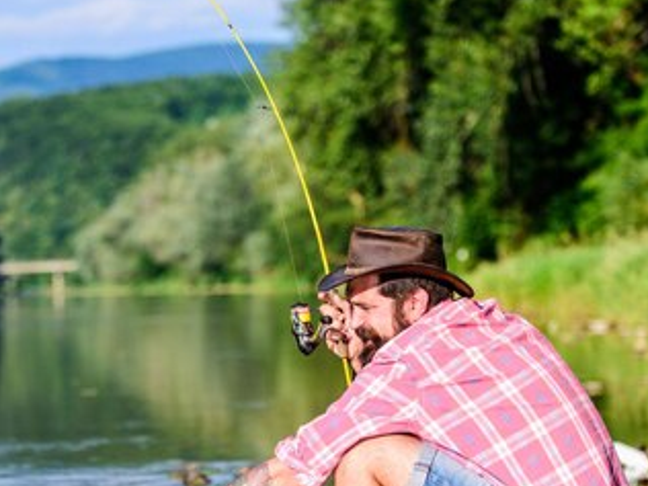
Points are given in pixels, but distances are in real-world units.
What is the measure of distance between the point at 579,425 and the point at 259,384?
16949 mm

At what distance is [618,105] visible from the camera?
45.2 m

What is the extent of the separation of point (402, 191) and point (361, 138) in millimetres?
1763

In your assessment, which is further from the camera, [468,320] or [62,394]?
[62,394]

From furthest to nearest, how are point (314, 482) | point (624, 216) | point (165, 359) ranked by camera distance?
point (624, 216) → point (165, 359) → point (314, 482)

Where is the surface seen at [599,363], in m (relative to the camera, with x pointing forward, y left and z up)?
(22.19, -3.10, -1.37)

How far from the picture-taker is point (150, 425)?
17475 mm

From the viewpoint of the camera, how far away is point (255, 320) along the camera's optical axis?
157 ft

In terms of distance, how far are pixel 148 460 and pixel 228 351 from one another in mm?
17527

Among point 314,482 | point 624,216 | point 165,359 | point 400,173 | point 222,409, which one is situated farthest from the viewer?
point 400,173

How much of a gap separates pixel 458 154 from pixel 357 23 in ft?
19.0

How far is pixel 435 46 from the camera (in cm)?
4119

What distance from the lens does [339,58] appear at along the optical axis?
44.9 metres

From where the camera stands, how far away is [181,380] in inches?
959

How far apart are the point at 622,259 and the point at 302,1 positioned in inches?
883

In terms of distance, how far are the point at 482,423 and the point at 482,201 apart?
42.8 m

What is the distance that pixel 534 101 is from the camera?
153 feet

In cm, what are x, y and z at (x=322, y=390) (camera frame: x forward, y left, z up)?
(2104, 1, -159)

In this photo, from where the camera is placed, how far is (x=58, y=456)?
1472cm

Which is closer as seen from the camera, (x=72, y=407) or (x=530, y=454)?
(x=530, y=454)

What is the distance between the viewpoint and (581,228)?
4402cm

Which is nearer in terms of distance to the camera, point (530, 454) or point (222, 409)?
point (530, 454)

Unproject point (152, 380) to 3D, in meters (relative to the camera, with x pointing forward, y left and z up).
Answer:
(24.67, 2.17, -1.74)
